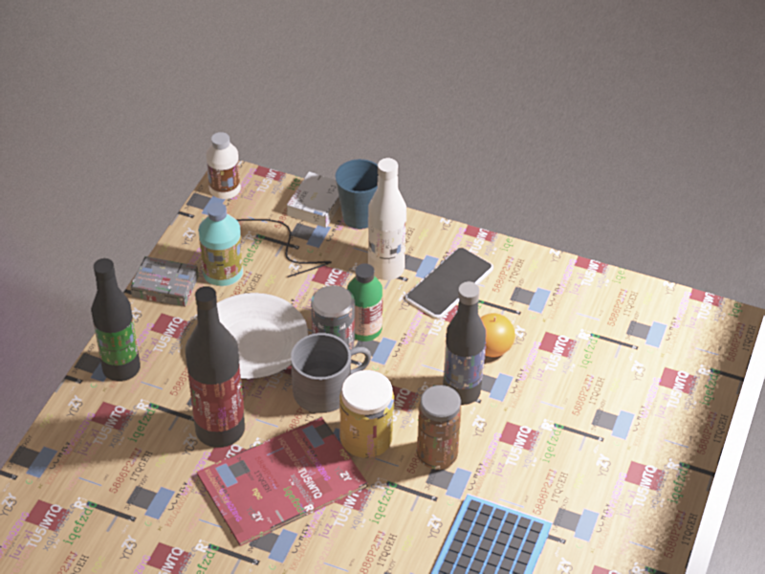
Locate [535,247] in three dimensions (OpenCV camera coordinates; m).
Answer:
(0.257, -0.067, 2.627)

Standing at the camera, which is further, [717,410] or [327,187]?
[327,187]

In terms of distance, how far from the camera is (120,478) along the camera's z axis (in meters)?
2.298

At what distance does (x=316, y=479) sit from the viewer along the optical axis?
2289 mm

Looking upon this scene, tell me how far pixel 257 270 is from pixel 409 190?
112.9cm

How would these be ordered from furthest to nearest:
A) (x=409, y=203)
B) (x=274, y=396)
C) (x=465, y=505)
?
(x=409, y=203), (x=274, y=396), (x=465, y=505)

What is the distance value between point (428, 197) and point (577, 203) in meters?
0.346

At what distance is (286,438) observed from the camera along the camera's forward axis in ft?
7.675

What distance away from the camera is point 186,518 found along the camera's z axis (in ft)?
7.387

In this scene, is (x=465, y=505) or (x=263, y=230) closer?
(x=465, y=505)

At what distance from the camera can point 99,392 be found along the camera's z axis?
2407 mm

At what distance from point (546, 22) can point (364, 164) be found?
161.6 centimetres

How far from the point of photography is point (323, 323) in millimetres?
2374

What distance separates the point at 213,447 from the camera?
7.670 feet

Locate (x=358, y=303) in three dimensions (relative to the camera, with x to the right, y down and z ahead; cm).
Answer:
(-3.8, 2.6, 241.9)

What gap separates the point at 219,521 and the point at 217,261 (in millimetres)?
465

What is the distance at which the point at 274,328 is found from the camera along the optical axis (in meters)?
2.494

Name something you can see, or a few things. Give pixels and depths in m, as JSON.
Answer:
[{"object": "plate", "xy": [262, 331], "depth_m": 2.489}, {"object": "bottle", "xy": [214, 376], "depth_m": 2.214}]
